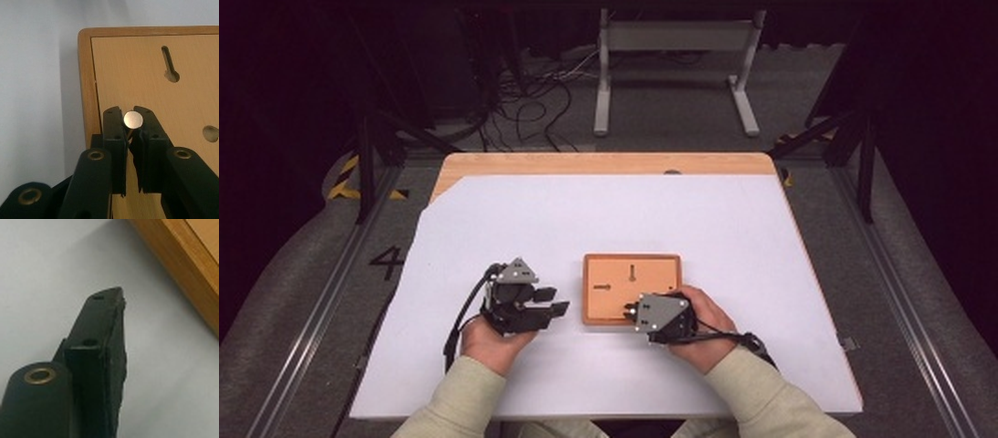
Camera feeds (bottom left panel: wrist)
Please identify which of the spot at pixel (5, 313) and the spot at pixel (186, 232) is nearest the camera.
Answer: It looks like the spot at pixel (186, 232) is nearer.
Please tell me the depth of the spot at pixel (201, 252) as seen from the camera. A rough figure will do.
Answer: 14 cm from the camera.
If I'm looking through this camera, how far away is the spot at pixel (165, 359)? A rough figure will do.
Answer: Looks like 15 cm.
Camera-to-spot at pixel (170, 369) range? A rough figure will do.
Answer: I'd say 15 cm.
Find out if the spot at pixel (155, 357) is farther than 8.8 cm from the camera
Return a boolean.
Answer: true
